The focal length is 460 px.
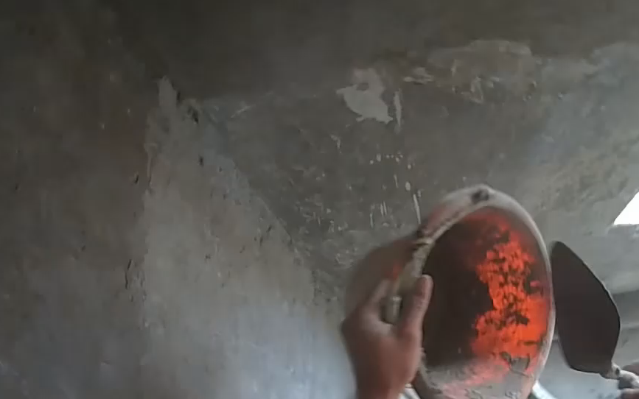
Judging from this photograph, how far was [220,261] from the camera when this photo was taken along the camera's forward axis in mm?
823

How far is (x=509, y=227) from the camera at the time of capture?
0.573 m

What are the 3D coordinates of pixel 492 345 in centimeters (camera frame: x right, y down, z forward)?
(24.9, 21.1, 60.2)

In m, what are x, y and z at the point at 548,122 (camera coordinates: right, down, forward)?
(0.431, -0.165, 0.794)

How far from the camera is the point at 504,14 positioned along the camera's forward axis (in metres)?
0.582

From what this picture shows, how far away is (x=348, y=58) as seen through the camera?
680 mm

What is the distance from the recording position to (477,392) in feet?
1.687

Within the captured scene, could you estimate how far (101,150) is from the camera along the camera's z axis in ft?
1.694

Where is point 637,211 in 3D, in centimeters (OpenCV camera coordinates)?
(103.8, 0.1, 124.1)

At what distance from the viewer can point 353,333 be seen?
0.418 m

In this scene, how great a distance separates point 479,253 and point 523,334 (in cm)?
13.6

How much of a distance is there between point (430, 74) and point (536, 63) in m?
0.175

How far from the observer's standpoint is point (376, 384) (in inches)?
15.14

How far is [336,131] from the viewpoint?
854 mm

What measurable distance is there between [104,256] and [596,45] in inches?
29.96
